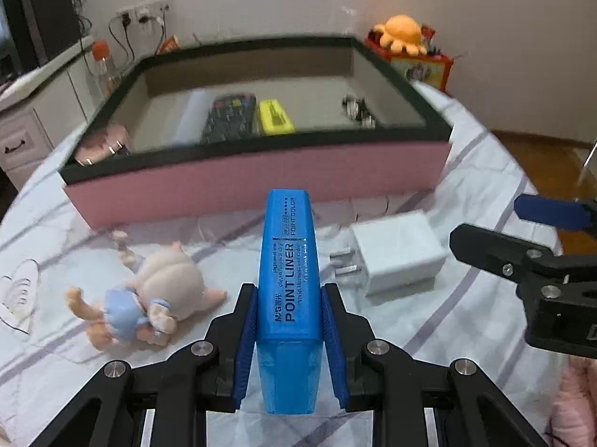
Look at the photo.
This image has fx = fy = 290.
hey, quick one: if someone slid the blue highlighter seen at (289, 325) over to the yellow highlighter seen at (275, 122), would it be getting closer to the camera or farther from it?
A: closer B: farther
B
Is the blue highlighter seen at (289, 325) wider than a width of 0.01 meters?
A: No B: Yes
B
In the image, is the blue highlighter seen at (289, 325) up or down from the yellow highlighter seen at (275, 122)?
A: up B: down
B
